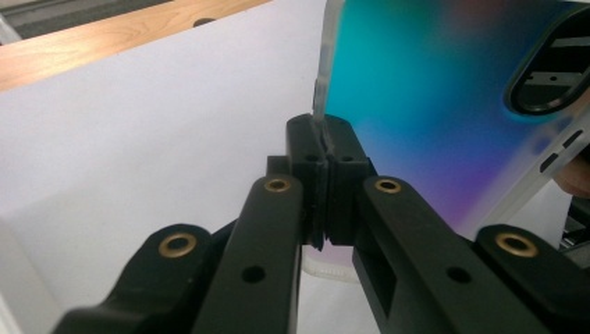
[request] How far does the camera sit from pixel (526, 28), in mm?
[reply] Roughly 91 mm
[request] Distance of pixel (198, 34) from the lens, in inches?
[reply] Roughly 15.8 in
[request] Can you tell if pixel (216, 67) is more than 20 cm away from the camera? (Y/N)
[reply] Y
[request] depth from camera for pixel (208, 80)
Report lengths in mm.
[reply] Roughly 355 mm
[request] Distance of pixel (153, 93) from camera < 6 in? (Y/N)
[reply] N
